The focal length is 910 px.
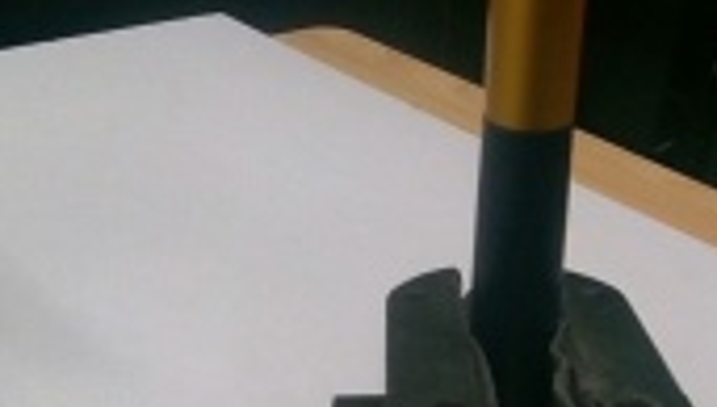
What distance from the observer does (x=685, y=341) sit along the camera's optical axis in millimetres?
340

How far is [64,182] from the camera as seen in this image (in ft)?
1.39

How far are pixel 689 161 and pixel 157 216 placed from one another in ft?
4.68

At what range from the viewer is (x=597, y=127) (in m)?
1.64

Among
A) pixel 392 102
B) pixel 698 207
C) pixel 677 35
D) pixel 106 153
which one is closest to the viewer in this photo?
pixel 106 153

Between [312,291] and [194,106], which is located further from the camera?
[194,106]

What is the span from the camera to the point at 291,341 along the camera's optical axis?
0.33 m

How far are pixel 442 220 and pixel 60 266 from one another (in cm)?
16.4

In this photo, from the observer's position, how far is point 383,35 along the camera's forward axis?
161.4 cm

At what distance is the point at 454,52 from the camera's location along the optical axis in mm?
1614

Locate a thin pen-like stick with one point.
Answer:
(530, 39)

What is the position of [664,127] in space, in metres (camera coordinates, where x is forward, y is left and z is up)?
(1.644, -0.558, 0.136)

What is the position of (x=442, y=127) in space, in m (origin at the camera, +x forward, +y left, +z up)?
(0.508, -0.047, 0.041)

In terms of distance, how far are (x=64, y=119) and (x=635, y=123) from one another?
1319 millimetres

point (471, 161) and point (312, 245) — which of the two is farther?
point (471, 161)

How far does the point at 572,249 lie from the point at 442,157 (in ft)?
0.33

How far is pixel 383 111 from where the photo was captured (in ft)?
1.72

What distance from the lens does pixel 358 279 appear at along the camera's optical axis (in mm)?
368
